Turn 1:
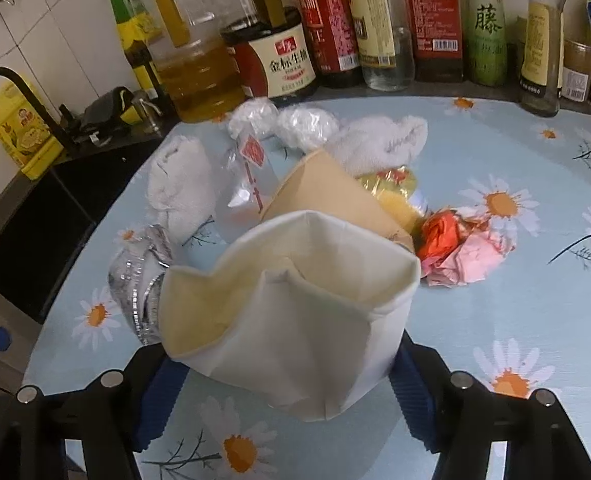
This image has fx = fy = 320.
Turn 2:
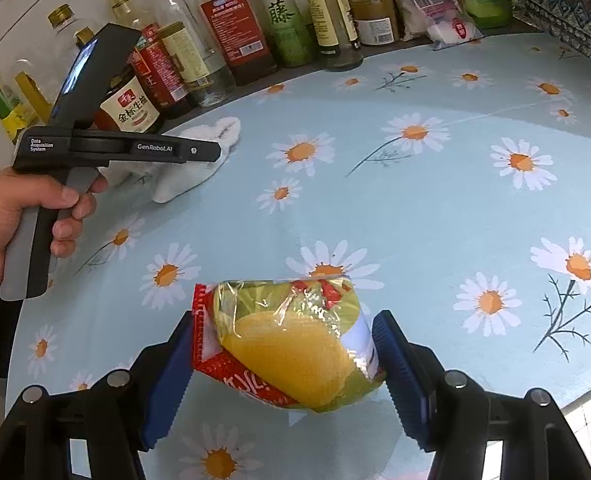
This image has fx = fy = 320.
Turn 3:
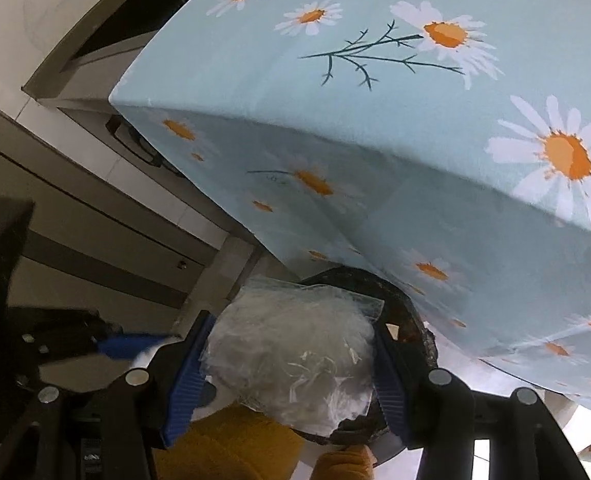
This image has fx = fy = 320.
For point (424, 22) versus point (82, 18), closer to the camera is point (424, 22).
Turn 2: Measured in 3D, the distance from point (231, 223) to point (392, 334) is 0.181m.
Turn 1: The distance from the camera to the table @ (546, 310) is 0.142m.
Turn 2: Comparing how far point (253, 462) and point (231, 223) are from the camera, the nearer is point (253, 462).
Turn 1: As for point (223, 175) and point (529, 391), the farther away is point (223, 175).
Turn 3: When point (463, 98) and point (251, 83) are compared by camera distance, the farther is point (251, 83).
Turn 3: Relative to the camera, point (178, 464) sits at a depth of 0.233m.
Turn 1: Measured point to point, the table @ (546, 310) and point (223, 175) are 0.228m apart.
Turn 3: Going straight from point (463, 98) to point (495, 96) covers 0.013m.
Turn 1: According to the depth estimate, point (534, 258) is 0.164m from the camera.
